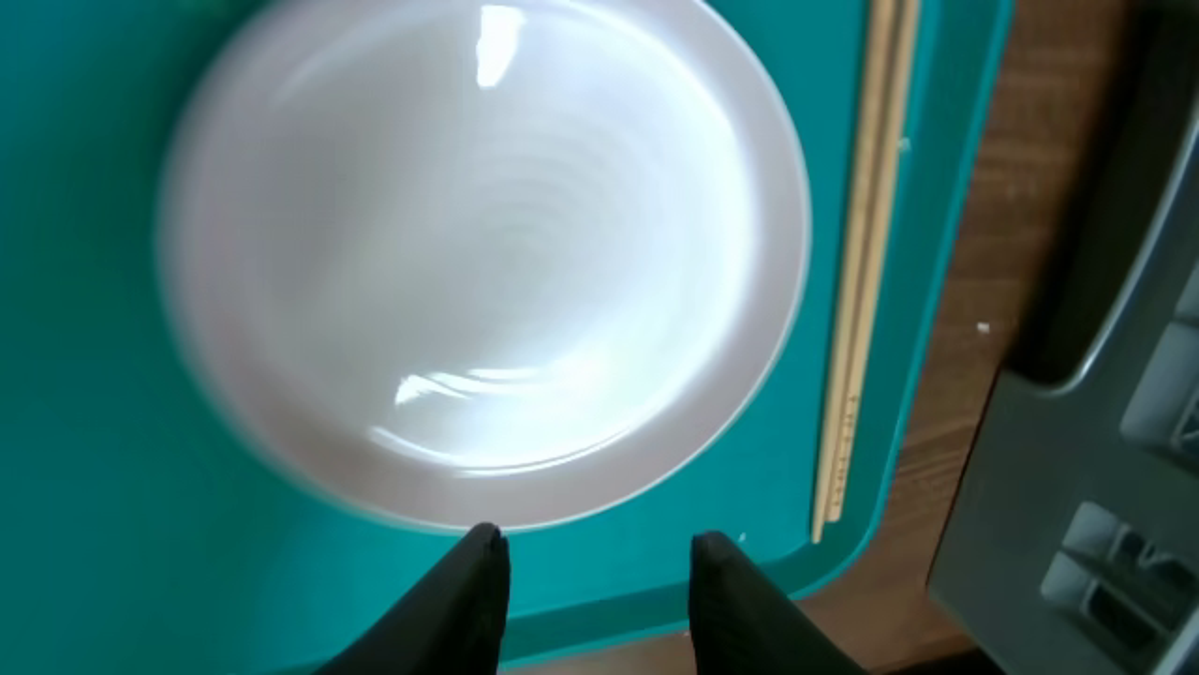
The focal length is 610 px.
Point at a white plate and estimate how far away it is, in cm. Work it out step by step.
Location: (489, 212)
Edges: (162, 264), (806, 264)
Size in pixels = 806 − 162 = 644 px
Actual size ≈ 19.8 cm
Distance from the camera = focal length × actual size / size in pixels = 610 × 19.8 / 644 = 18.8 cm
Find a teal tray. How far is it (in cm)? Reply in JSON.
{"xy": [184, 569], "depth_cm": 21.6}
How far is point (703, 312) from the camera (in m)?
0.215
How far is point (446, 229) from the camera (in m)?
0.180
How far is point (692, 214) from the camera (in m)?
0.196
